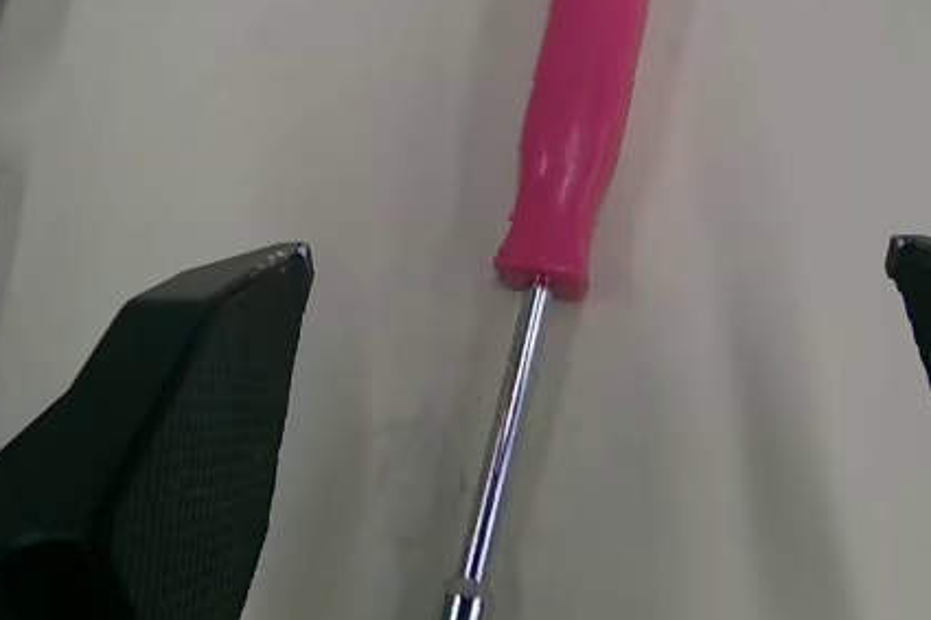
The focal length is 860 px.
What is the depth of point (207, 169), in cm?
18.1
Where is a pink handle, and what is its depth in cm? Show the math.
Location: (583, 86)
Edges: (533, 89), (627, 110)
Size in pixels = sqrt((627 - 533)^2 + (110 - 89)^2) = 96 px
Physical size ≈ 1.8 cm
Distance from the camera = focal length * physical size / size in pixels = 860 * 1.8 / 96 = 16.1 cm
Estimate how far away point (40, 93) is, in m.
0.191
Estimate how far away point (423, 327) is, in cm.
16.6
